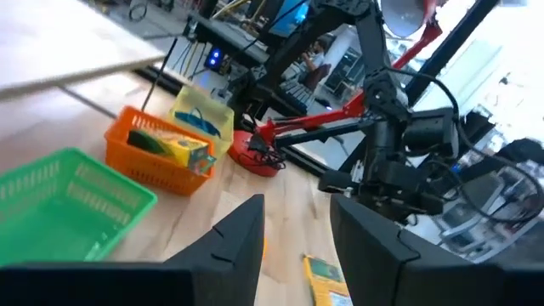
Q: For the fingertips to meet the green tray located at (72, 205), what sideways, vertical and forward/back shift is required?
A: Left: 237 mm / down: 102 mm / forward: 171 mm
